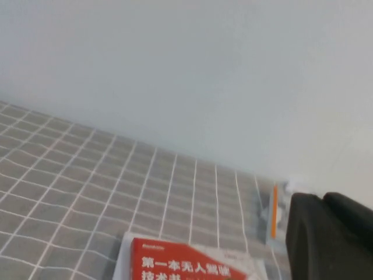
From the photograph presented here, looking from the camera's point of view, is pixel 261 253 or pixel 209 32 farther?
pixel 209 32

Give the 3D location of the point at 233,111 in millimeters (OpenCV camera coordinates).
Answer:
(110, -72, 757)

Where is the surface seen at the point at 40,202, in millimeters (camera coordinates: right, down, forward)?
(-219, 89, 547)

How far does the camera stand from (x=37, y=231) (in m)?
0.49

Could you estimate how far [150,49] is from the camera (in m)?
0.71

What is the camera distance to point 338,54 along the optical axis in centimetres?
68.1

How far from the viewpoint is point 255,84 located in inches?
28.48

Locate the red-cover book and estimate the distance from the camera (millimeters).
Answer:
(181, 266), 458 millimeters

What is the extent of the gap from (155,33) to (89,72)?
0.17 metres

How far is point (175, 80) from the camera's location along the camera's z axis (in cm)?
73.8

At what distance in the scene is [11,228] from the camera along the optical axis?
48.6cm

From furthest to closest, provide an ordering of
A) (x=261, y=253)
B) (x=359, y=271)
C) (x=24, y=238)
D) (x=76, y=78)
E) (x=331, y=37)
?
(x=76, y=78) → (x=331, y=37) → (x=261, y=253) → (x=24, y=238) → (x=359, y=271)

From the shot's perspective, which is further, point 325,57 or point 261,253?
point 325,57

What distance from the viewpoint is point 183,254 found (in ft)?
1.56

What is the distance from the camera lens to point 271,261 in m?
0.56

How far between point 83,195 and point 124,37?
326 millimetres

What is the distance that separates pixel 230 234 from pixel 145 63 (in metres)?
0.38

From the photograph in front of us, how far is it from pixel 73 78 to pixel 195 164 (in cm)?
32.7
